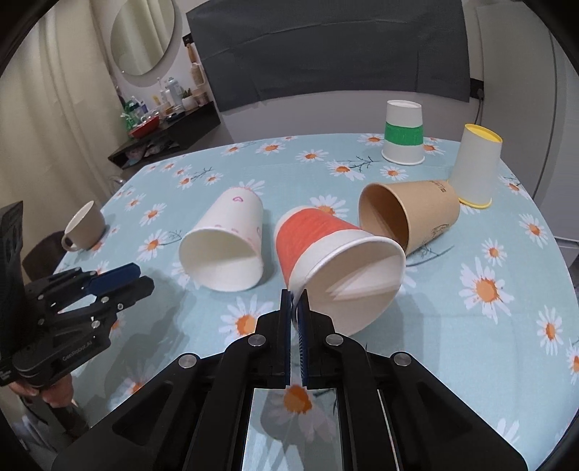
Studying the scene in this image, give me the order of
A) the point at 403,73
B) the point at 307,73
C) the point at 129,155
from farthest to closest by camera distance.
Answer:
the point at 129,155, the point at 307,73, the point at 403,73

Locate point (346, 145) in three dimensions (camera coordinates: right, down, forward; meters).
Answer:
(0.105, -0.172, 0.365)

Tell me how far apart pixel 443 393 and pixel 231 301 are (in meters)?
0.182

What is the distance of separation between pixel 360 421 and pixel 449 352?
0.135 m

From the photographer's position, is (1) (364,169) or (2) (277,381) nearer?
(2) (277,381)

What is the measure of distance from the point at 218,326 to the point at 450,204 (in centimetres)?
23.8

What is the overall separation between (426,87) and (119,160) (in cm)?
161.2

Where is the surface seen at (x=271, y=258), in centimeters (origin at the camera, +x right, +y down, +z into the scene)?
(-1.7, 1.7, 22.0)

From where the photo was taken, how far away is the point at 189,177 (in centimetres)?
41.6

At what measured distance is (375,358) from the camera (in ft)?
0.226

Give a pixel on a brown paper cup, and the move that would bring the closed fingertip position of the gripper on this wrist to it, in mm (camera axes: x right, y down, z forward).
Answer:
(416, 214), offset (98, -57, 23)

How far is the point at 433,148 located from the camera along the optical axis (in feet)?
1.040

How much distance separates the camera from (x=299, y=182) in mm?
306

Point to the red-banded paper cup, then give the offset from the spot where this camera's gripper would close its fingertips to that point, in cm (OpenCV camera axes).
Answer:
(315, 239), offset (1.4, -3.7, -0.5)

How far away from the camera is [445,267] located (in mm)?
168

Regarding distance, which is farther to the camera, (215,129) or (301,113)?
(215,129)

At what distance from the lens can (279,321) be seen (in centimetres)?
9.0

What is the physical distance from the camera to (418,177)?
10.43 inches

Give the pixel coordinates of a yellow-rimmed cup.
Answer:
(476, 167)

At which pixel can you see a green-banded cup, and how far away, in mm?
(404,132), 262 mm

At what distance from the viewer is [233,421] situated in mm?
41
